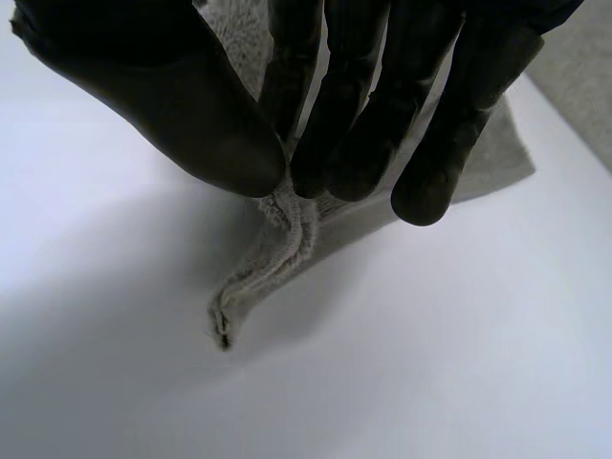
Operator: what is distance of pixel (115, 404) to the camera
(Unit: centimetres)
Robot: 14.5 cm
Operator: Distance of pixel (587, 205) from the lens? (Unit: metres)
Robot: 0.438 m
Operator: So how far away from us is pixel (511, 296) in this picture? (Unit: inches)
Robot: 10.2 in
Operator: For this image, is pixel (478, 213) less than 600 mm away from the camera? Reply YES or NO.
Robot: YES
